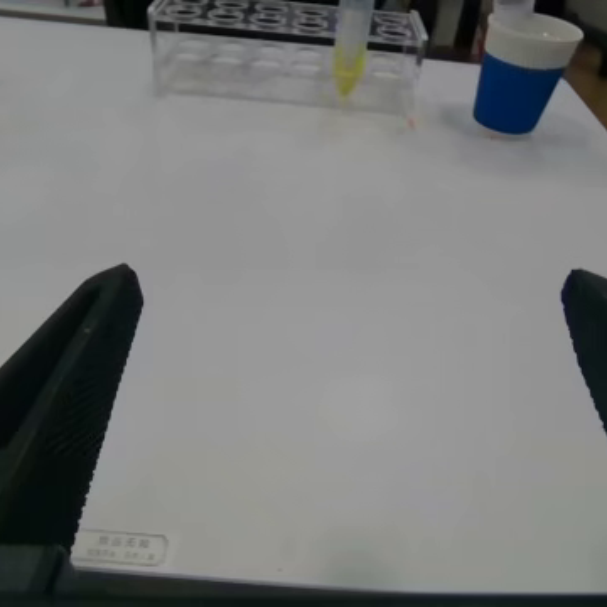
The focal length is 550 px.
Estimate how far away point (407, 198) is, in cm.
41.1
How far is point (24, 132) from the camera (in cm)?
43.7
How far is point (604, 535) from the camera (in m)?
0.230
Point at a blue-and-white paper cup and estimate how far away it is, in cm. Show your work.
Position in the image: (530, 44)
Endpoints: (482, 67), (558, 80)
Span in pixels = √((558 - 482)² + (80 - 67)²) = 77 px
True span ≈ 6.4 cm
Depth = focal length × true span / span in pixels = 550 × 6.4 / 77 = 45.7 cm
